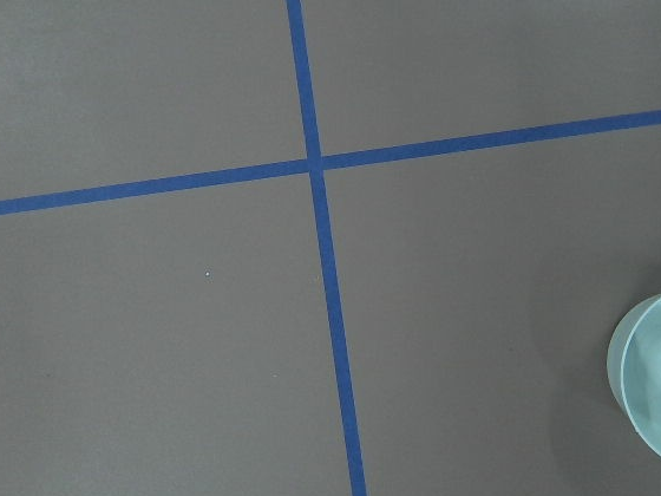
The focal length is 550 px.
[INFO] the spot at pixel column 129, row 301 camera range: 15.7 inches.
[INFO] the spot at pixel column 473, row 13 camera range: 15.3 inches.
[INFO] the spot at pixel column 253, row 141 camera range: 15.6 inches.
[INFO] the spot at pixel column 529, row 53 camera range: 15.2 inches.
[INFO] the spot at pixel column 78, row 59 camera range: 15.8 inches.
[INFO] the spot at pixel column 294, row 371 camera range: 15.5 inches.
